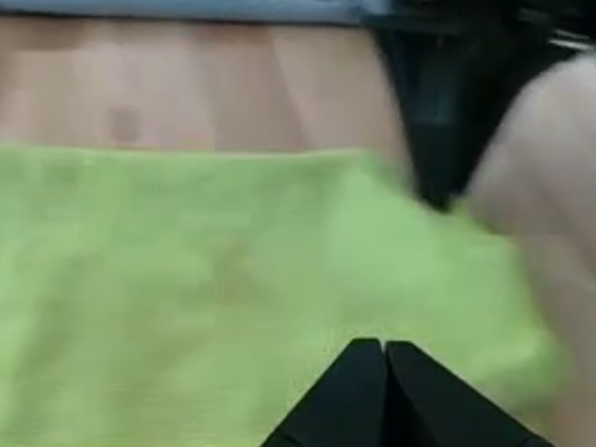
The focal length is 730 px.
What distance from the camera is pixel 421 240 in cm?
28.1

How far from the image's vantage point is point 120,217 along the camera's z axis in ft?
0.93

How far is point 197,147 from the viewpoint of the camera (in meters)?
0.32

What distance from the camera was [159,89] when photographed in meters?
0.36

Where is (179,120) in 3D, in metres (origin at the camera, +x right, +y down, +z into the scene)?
(-0.054, -0.047, 0.339)

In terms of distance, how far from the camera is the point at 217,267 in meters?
0.26

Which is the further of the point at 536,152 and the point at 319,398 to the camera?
the point at 536,152

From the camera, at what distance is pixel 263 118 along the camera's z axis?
0.34 meters

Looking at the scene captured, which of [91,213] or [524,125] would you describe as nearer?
[91,213]

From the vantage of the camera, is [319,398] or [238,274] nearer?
[319,398]

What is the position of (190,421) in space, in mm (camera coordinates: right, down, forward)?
(-31, 58, 212)

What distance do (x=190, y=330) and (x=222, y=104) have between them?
0.14 meters

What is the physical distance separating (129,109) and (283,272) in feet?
0.42

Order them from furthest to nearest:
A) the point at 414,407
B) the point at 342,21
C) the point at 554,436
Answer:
the point at 342,21 > the point at 554,436 > the point at 414,407

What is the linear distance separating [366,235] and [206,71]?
14.5 centimetres

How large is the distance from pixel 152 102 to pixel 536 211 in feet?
0.60

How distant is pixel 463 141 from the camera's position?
26.8 cm

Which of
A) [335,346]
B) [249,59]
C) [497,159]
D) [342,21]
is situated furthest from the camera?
[342,21]

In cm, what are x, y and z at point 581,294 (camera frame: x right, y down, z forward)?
(10.4, 2.6, 26.4)

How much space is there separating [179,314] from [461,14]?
0.454 feet

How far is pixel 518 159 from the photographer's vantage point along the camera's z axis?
1.088 ft

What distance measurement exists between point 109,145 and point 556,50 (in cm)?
18.6

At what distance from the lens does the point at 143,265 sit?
262 mm
